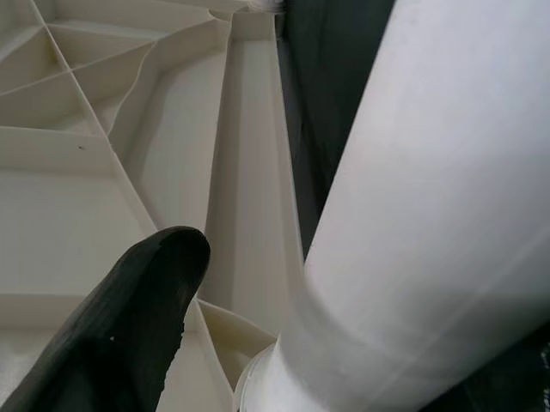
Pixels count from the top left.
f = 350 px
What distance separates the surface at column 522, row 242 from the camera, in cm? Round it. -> roughly 6 cm
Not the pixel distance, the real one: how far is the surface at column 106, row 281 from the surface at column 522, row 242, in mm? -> roughly 76 mm
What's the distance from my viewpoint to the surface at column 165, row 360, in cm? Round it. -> roughly 7 cm
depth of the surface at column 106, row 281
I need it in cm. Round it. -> roughly 7 cm
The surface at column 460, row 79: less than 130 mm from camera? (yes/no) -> yes
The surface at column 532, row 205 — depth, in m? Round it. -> roughly 0.06 m
